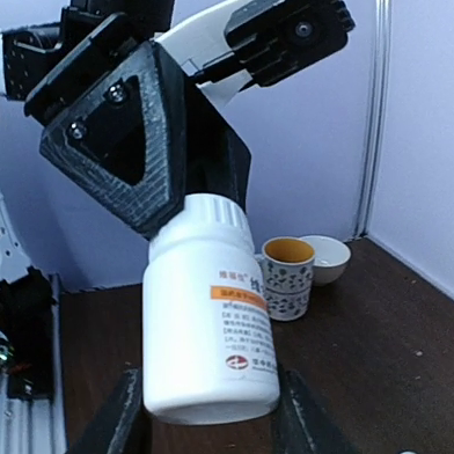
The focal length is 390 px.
Q1. To reach the patterned mug starting at the white bottle at pixel (207, 348), which would be the wrong way to move in the image, left or right?
A1. left

Q2. If a grayscale depth render shows close things white and distant things black, which would be whiter, the white bottle at pixel (207, 348) or the patterned mug?
A2. the white bottle

Q3. Splitting the picture with one vertical line so the patterned mug and the white bottle at pixel (207, 348) land on different sides, which side gets the white bottle at pixel (207, 348): left or right?
A3. left

Q4. If the white bowl at pixel (331, 253) were pushed directly toward the centre of the photo, which way would it move in the image, left or right?
A4. left

